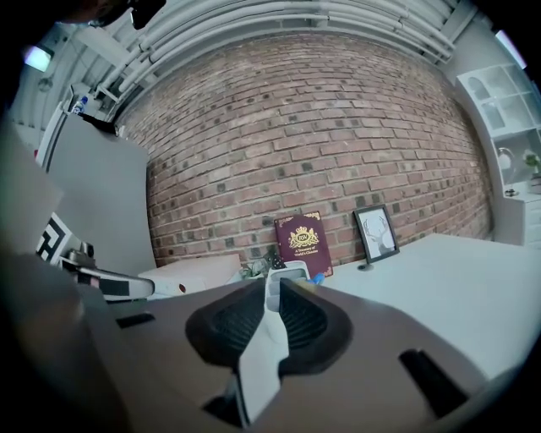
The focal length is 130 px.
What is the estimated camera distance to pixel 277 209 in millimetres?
495

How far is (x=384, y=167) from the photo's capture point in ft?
1.439

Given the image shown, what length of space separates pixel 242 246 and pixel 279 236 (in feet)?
0.596

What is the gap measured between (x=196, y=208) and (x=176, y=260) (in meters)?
0.313

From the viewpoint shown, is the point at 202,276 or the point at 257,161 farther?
the point at 257,161

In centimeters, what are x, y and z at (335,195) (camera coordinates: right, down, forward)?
(24.5, -7.9, 46.8)

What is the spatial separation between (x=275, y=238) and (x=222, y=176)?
13.67 inches

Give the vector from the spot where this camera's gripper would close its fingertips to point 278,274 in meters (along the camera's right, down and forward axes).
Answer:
(0.022, 0.095, 0.198)

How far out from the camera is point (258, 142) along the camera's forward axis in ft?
1.653

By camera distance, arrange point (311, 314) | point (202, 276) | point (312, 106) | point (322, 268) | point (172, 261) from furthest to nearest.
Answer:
point (172, 261)
point (312, 106)
point (322, 268)
point (202, 276)
point (311, 314)

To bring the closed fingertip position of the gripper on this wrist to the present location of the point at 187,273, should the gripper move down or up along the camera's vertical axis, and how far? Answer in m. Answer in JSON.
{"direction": "down", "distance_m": 0.118}

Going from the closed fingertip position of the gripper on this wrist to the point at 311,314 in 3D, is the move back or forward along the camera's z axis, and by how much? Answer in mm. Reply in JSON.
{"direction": "back", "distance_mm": 43}

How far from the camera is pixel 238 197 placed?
0.514 metres

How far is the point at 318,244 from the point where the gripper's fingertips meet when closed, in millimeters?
341

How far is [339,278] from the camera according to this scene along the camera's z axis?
0.365m

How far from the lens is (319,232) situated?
41.4 centimetres

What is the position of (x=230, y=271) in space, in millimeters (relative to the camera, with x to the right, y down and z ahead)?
(-144, 191, 403)

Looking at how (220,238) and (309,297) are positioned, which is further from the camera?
(220,238)

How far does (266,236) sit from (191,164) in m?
0.509

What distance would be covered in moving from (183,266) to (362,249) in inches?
27.56

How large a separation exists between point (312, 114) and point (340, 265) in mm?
663

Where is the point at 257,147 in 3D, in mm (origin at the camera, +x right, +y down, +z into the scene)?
(-65, -292, 504)

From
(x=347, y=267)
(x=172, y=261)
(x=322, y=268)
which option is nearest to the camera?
(x=322, y=268)

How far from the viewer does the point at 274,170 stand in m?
0.496

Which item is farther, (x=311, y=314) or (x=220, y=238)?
(x=220, y=238)

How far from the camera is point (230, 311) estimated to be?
0.204 feet

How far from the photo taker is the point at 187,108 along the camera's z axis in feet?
1.843
